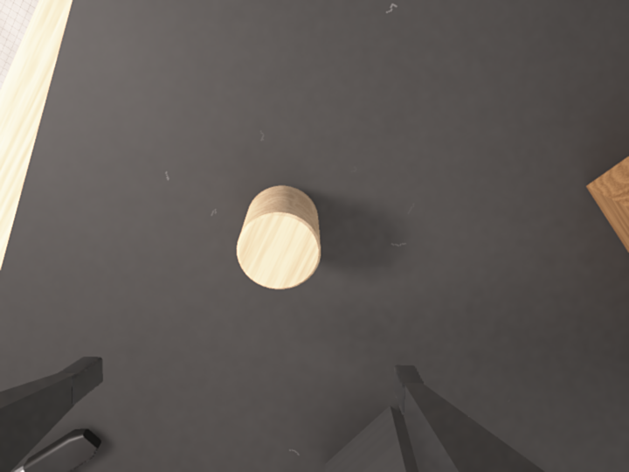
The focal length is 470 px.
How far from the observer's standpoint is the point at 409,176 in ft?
0.607

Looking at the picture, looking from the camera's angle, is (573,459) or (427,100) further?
(573,459)

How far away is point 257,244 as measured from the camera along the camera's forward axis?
15.8cm

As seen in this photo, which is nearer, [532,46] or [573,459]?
[532,46]

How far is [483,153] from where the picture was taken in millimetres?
182

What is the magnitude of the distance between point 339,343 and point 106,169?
0.121 meters

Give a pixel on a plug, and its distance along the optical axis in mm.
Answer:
(64,453), 223 mm

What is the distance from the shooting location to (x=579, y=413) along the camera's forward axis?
23.2 centimetres

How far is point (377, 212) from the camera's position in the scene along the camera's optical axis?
7.49 inches

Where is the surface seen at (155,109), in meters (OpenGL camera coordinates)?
(-0.058, 0.046, -0.173)

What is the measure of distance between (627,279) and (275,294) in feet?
0.499

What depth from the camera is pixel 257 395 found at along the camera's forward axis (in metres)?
0.223

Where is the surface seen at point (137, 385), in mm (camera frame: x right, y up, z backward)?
(-82, -69, -219)

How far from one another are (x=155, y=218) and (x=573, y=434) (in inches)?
8.89

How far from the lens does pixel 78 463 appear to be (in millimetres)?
226

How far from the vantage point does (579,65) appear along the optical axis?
0.171 m

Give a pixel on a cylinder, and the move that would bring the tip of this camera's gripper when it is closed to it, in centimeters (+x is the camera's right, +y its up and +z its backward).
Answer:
[279, 239], offset (0.7, 3.8, -2.4)

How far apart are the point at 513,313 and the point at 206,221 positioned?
5.45 inches
